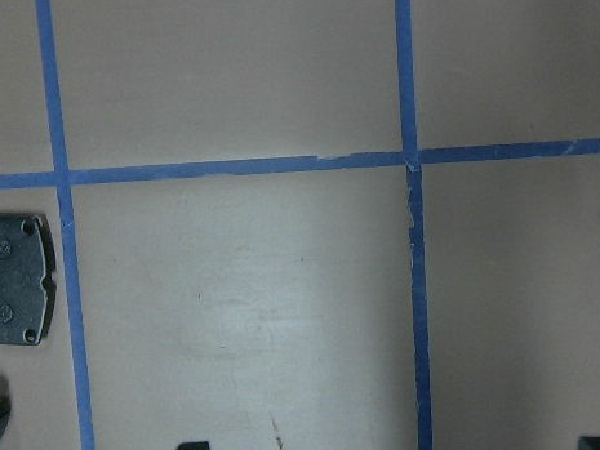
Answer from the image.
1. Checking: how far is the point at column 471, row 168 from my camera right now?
0.391 metres
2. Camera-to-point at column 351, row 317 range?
0.409 metres
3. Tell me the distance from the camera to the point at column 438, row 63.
0.389 metres
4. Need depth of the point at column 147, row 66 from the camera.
0.411 metres
